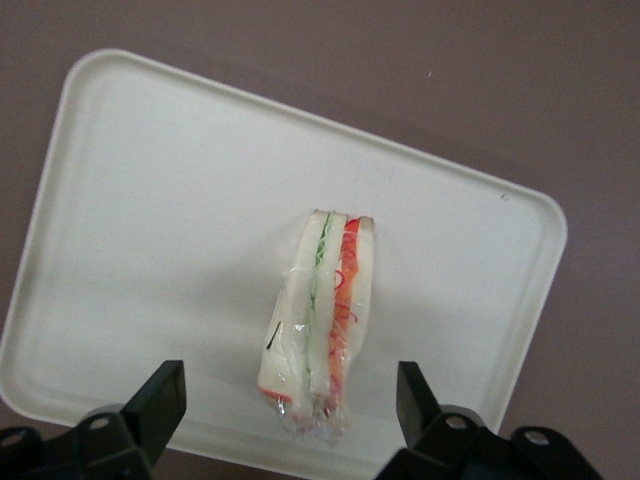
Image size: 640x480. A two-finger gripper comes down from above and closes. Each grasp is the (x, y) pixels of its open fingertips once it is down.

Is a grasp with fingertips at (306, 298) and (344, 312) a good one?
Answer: No

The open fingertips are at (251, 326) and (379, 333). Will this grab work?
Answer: Yes

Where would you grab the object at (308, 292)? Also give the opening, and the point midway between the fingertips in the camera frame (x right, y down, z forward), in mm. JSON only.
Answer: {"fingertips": [[254, 311], [378, 333]], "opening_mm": 85, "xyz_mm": [-3, 52, 262]}

